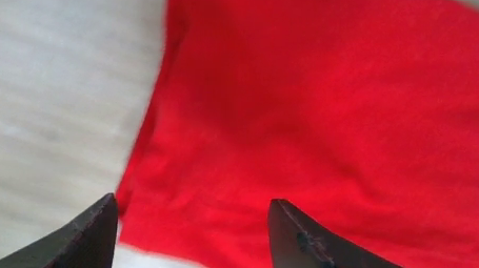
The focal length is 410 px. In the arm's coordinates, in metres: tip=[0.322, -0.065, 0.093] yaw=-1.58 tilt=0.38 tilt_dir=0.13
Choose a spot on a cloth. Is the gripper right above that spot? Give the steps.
Cloth: at (353, 95)
Where the gripper would land: (205, 117)
Error right in the image ≈ 0.075 m
Error up in the image ≈ 0.015 m
Image right, in the arm's axes = (cos(yaw), sin(yaw)) = (cos(-1.58), sin(-1.58)) = (-0.009, -1.000)
Image up, in the arm's axes = (-sin(yaw), cos(yaw)) = (1.000, -0.009)
Move = error right × image right + error up × image up = 0.075 × (-0.009, -1.000) + 0.015 × (1.000, -0.009) = (0.014, -0.075) m
New position = tip + move = (0.322, -0.065) + (0.014, -0.075) = (0.336, -0.140) m
Length of the move = √(0.014² + (-0.075)²) = 0.076 m
Lined up (within 0.02 m)? 0.076 ≥ 0.02, so no
